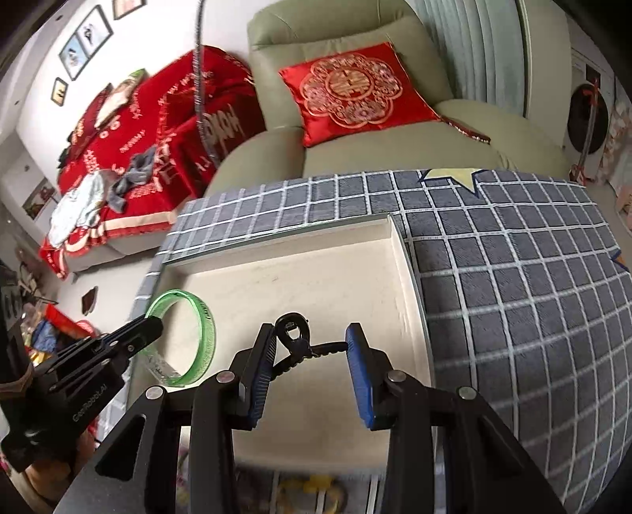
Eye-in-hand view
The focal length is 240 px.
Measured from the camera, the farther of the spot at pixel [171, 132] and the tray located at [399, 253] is the spot at pixel [171, 132].
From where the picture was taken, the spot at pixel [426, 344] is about 14.7 centimeters away.
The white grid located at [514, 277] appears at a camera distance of 17.6 centimeters.
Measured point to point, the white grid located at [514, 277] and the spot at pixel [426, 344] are 13.2 centimeters apart.
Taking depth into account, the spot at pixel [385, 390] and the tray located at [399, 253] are 15.8 centimeters apart.
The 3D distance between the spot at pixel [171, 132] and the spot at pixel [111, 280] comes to 133.4 centimeters.
